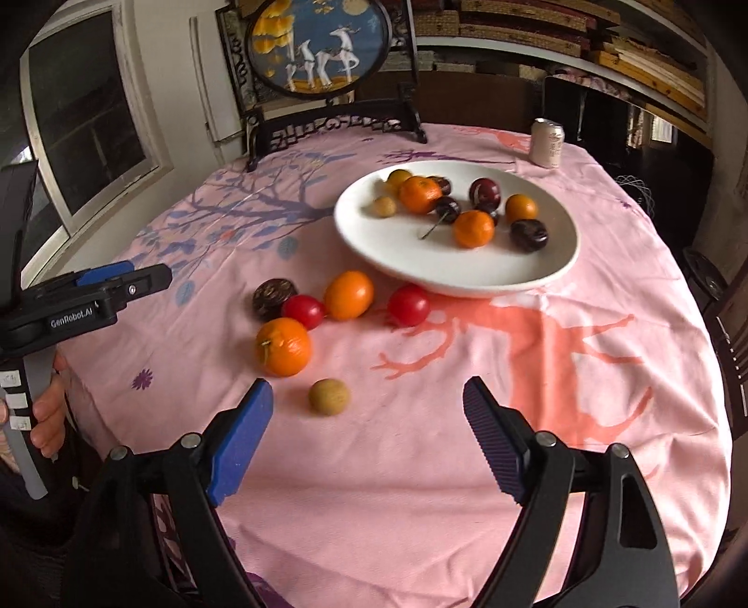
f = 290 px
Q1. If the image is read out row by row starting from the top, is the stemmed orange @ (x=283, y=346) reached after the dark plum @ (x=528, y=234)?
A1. Yes

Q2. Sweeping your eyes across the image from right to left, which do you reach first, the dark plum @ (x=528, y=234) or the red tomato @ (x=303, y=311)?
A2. The dark plum

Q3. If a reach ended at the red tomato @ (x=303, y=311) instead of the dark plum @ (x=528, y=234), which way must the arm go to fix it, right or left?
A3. Right

